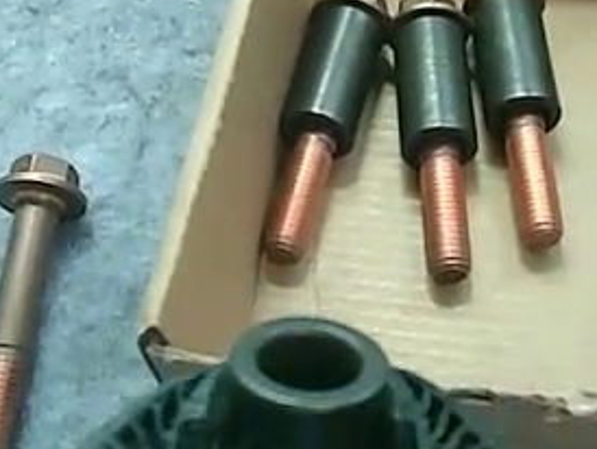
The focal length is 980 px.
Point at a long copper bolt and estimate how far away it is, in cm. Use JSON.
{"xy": [297, 203], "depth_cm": 22.0}
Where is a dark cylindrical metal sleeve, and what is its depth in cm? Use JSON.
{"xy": [301, 399], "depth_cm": 10.4}
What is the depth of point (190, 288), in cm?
17.5
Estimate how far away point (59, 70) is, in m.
0.262
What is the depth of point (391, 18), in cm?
26.2
